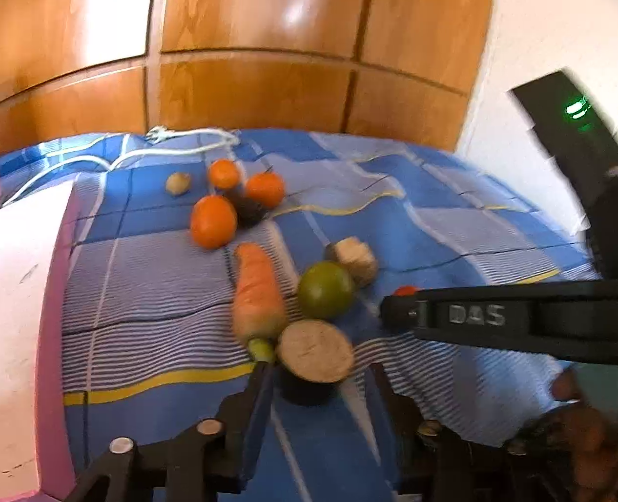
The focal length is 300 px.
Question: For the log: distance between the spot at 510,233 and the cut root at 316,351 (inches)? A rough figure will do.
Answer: 14 inches.

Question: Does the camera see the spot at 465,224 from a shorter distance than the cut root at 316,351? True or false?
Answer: False.

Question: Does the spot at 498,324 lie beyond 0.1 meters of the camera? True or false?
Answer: False.

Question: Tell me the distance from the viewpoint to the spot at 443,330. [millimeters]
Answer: 83 millimeters.

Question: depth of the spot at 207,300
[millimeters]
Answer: 175 millimeters.

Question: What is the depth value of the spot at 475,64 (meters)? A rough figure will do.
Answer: 0.61 meters.

